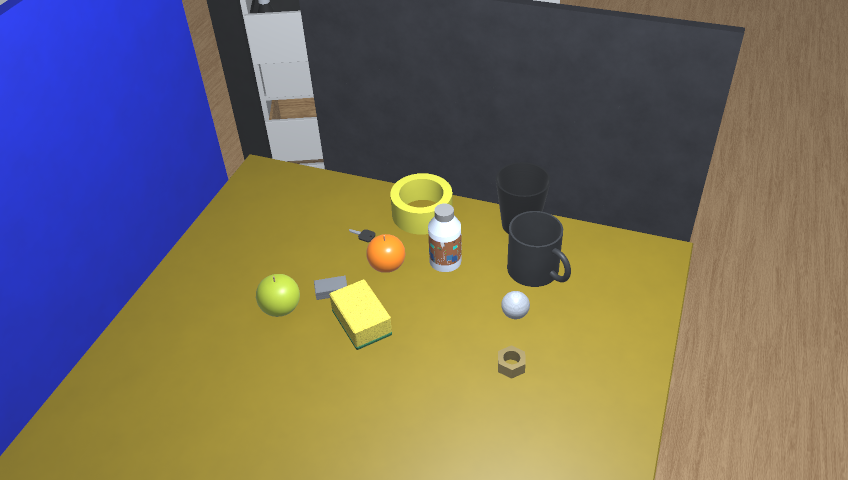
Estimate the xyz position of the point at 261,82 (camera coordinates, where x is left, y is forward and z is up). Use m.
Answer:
(0.463, 2.293, 0.449)

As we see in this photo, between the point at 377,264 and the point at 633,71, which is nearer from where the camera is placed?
the point at 377,264

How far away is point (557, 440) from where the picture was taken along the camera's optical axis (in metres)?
1.067

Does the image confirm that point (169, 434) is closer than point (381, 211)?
Yes

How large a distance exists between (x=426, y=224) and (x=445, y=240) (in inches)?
4.24

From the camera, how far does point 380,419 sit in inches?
43.36

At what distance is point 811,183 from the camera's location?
2.712 metres

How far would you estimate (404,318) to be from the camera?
123.3cm

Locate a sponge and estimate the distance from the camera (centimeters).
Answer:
(361, 314), 118.7 centimeters

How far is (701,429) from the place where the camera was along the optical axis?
2.034m

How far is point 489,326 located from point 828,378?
1359 mm

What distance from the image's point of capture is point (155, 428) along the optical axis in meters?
1.104

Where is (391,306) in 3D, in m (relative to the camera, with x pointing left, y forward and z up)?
(0.051, 1.252, -0.103)

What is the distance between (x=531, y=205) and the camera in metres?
1.294

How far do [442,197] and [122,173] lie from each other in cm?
52.8

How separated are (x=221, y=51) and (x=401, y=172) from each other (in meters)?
1.002

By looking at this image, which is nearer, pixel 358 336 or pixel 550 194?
pixel 358 336

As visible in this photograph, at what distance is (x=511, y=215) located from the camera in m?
1.319
